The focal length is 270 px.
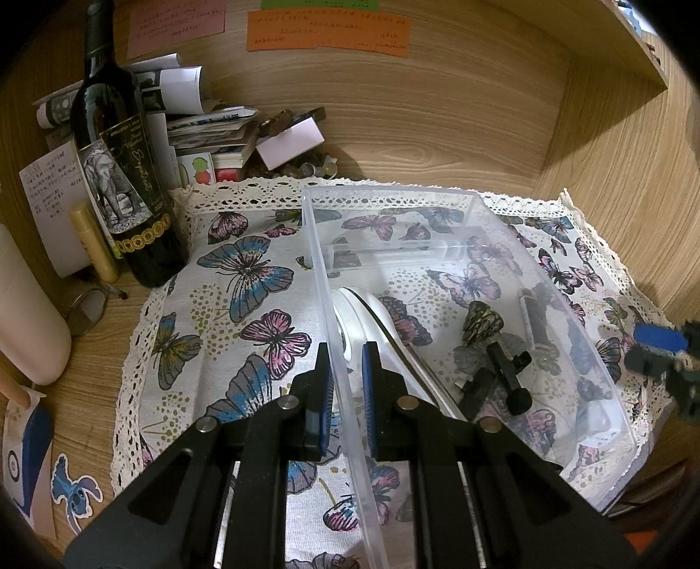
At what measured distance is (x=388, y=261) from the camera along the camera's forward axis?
0.766ft

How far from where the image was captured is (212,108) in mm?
204

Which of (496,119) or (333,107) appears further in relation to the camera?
(496,119)

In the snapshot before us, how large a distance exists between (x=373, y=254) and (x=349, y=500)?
190 mm

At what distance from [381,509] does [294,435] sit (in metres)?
0.094

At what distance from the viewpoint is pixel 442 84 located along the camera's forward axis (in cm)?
26.1

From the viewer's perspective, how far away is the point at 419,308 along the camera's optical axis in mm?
206

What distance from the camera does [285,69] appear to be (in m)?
0.219

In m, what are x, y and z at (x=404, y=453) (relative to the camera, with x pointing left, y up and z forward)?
(-0.015, -0.048, 0.065)

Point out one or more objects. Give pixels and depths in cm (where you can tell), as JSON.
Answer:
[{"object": "gold tube", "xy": [94, 246]}, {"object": "wine bottle", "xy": [117, 175]}, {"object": "cream bottle", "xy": [26, 314]}, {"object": "clear plastic bin", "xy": [393, 193]}, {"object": "butterfly cloth", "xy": [246, 307], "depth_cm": 19.1}]

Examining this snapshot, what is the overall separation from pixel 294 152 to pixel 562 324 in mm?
278

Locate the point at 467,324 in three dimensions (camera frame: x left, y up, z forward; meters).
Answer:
(-0.091, -0.031, 0.194)

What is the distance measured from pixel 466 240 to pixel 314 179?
163 millimetres

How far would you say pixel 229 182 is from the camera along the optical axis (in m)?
0.232

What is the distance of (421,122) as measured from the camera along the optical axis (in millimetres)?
297

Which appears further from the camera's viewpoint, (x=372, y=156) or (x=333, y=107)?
(x=372, y=156)

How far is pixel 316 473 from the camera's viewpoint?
4.63 inches

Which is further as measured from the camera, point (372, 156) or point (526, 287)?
point (372, 156)
